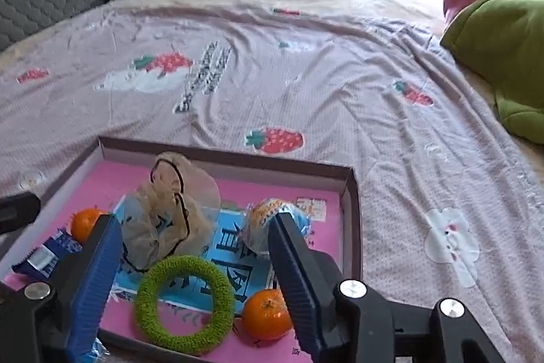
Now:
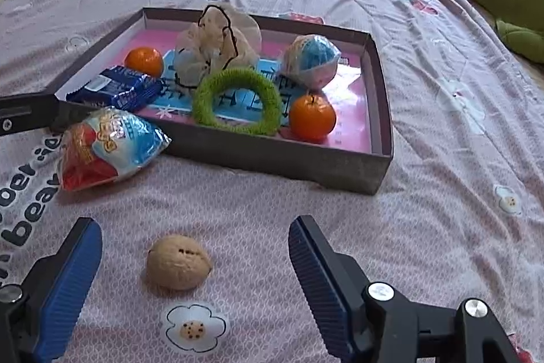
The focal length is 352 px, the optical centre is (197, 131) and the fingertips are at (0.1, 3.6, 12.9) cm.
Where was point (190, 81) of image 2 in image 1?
[137, 261]
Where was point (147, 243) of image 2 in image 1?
out of view
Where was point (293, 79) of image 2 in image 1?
[254, 253]
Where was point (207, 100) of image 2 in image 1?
[150, 301]
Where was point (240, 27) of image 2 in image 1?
[194, 193]
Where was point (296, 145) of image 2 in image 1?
out of view
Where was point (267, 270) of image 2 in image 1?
out of view
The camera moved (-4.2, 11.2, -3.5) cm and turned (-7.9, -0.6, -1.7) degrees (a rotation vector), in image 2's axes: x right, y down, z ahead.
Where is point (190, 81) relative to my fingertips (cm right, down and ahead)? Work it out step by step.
In image 1: (137, 261)
Lens distortion: small
Without the rotation = (137, 261) rotated by (7.9, 0.6, 1.7) degrees = (140, 206)
Disparity in y = 206 − 81 = 125 px
Pixels from centre = 206 − 131 = 75 px
Depth = (focal length × move down − pixels from centre × move ahead) / disparity = (352 × 11.2 − 75 × (-3.5)) / 125 = (3942.4 − (-262.5)) / 125 = 4204.9 / 125 = 33.6 cm
Right of the camera = (x − centre x) × depth / focal length = (190 − 197) × 33.6 / 352 = -0.7 cm
Down from the camera = (y − centre y) × depth / focal length = (81 − 131) × 33.6 / 352 = -4.8 cm
Offset = (right, down, depth) − fingertips = (-0.7, -4.8, 33.6) − (0.1, 3.6, 12.9) = (-0.8, -8.4, 20.7) cm
If I closed now, would that point be between the fingertips? no
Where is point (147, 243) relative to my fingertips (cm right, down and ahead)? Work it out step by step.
In image 1: out of view, so can't triangulate
Depth by eye ≈ 20.7 cm
Right of the camera ≈ -3.1 cm
Down from the camera ≈ 6.8 cm
Offset = (right, down, depth) − fingertips = (-3.1, 6.8, 20.7) − (0.1, 3.6, 12.9) = (-3.2, 3.2, 7.8) cm
If I closed now, would that point be between the fingertips? no
